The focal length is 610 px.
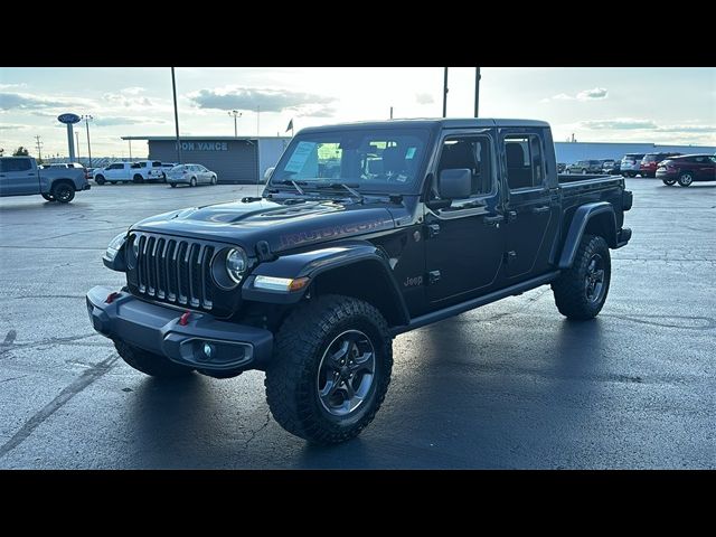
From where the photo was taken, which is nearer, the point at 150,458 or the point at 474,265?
the point at 150,458

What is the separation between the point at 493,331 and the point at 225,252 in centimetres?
341

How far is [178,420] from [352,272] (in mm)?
1570

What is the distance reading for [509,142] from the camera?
17.6ft

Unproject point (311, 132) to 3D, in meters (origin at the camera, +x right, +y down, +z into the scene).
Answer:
(-0.40, -1.17, 5.26)

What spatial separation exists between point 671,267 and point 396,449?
24.1 ft

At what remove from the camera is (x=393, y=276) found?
4.05 meters

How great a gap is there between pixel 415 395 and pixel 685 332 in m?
3.13

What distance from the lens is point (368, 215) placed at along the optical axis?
411cm

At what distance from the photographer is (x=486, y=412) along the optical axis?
13.9 feet

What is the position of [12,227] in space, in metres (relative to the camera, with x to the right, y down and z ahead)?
(-8.87, -1.05, 15.70)

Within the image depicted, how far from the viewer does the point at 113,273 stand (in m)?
9.23

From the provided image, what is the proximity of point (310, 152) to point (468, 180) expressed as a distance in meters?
1.46

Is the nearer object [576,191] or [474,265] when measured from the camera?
[474,265]

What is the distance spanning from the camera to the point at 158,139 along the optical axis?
53.5 metres

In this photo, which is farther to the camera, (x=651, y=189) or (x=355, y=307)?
(x=651, y=189)

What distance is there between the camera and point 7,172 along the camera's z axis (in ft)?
72.5

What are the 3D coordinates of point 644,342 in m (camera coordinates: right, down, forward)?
(2.68, 0.69, 5.70)

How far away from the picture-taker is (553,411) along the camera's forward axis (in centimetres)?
424

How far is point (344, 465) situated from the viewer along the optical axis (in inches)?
140

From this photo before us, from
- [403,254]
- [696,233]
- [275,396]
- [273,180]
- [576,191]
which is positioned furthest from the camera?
[696,233]

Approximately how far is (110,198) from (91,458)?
25.9 meters

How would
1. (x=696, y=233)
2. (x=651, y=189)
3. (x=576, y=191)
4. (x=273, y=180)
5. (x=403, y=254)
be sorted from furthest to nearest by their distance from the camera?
(x=651, y=189) > (x=696, y=233) > (x=576, y=191) > (x=273, y=180) > (x=403, y=254)
